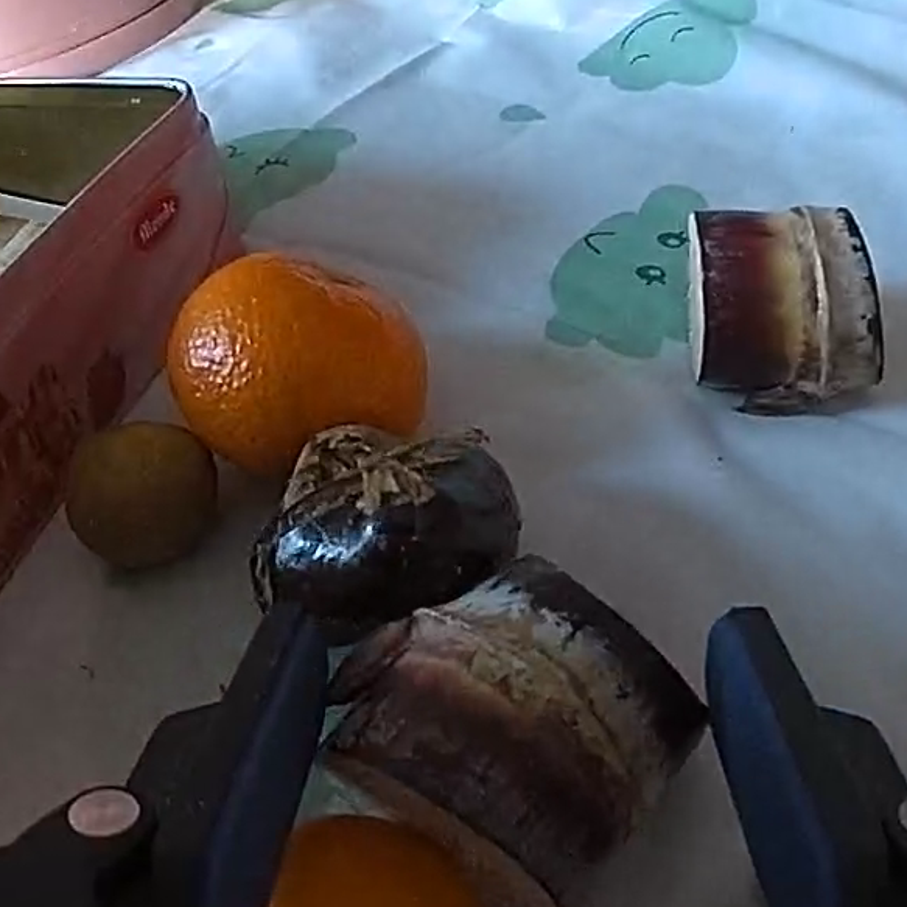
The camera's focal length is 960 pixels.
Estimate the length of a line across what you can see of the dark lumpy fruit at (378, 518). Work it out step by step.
Real size ≈ 4.1 cm
Edge pixels: (249, 570), (503, 470)
Size in pixels = sqrt((503 - 249)^2 + (570 - 470)^2) = 273 px
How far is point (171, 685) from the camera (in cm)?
14.9
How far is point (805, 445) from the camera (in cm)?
17.8
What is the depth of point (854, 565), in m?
0.16
